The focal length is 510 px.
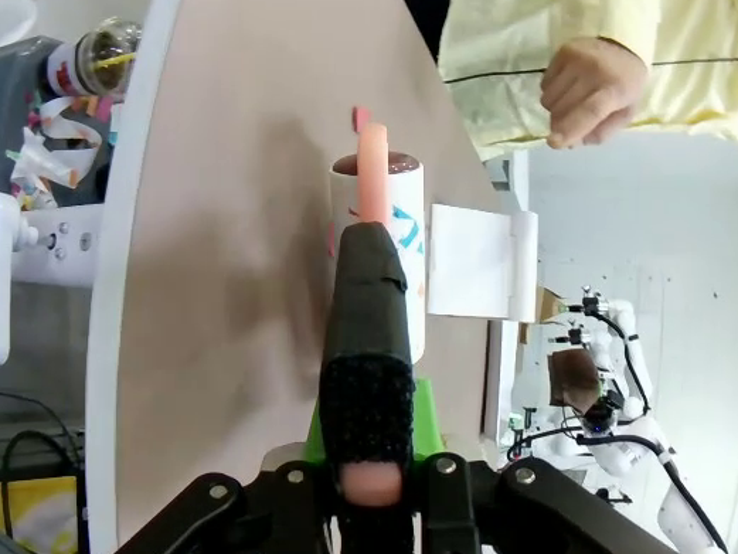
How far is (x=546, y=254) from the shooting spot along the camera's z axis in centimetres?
407.6

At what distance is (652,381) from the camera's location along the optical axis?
142.14 inches

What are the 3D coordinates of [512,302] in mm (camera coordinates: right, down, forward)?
(138, 24, 480)

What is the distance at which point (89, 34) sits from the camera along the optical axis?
1.572ft

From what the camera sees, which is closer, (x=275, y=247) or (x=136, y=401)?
(x=136, y=401)

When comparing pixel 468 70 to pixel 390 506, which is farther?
pixel 468 70

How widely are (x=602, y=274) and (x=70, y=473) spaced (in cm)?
397.8

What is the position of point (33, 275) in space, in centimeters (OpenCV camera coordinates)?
(-21.8, -0.1, 28.3)

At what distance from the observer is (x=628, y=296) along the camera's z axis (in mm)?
3775

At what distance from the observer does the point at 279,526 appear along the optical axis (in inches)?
3.48

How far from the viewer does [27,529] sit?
0.617 m

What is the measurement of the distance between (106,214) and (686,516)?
52.23 inches

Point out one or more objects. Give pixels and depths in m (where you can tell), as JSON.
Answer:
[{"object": "table", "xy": [231, 200], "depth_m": 0.190}, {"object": "roller", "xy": [385, 220]}]

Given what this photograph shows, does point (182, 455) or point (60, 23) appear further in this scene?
point (60, 23)

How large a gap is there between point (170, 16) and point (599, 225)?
4.279 meters

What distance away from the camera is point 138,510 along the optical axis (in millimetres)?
142

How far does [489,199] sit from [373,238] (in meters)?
0.717

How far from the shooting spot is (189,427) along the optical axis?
0.551ft
